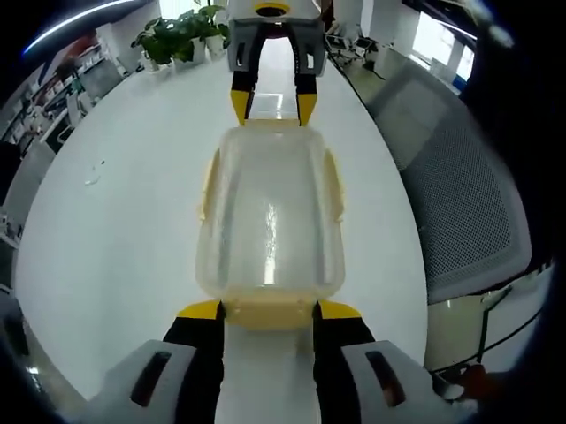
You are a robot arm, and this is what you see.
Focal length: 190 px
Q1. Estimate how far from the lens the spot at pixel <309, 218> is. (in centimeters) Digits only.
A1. 18

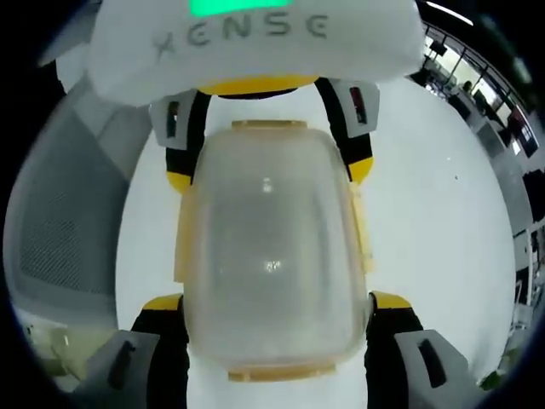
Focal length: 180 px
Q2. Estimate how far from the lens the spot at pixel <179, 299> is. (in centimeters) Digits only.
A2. 8

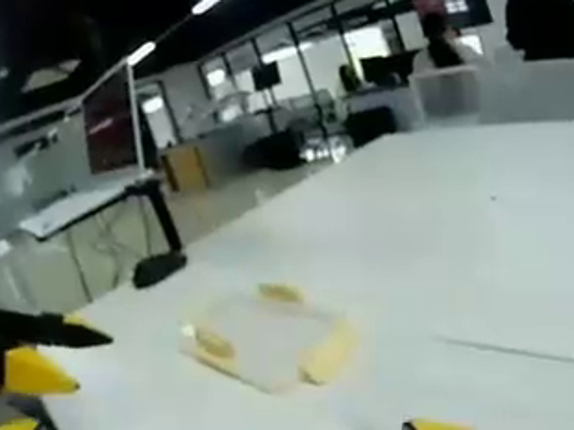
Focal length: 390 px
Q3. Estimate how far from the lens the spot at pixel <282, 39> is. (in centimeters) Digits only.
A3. 537

